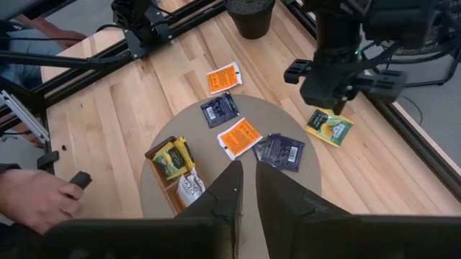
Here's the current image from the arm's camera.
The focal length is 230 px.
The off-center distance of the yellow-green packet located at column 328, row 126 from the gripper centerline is eight inches to the right.
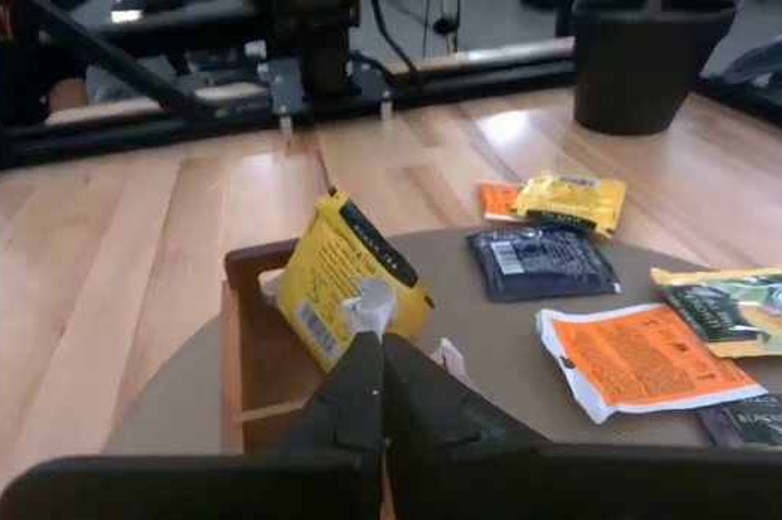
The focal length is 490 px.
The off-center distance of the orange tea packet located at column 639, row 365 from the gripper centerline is five inches to the right.
